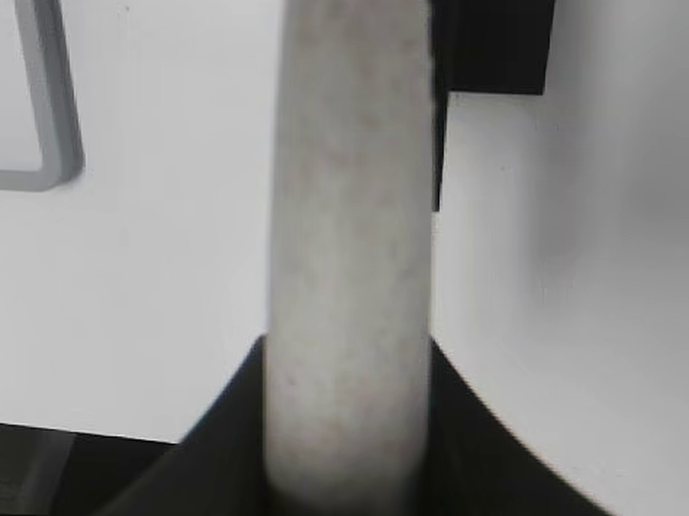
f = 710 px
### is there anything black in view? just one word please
yes

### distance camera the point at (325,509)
2.8 inches

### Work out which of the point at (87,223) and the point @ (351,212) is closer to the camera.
The point @ (351,212)

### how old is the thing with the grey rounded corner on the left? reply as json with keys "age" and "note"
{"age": null, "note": "can't tell its age from a photo"}

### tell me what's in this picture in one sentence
a blurry, pale grey, elongated object runs down the middle of the view close to the camera, with white surfaces, some black shapes and the corner of a grey frame behind it.

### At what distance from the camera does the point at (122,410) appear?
12.3 inches

